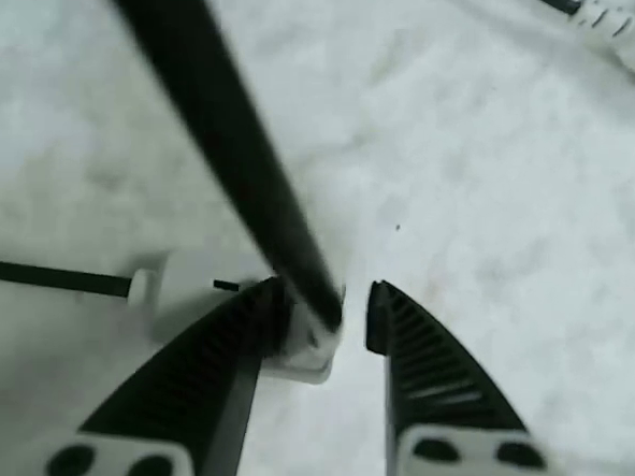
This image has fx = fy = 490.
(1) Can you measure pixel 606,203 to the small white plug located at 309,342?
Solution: 108 mm
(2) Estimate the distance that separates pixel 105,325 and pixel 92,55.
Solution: 82 mm
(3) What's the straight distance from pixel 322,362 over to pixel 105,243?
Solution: 72 mm
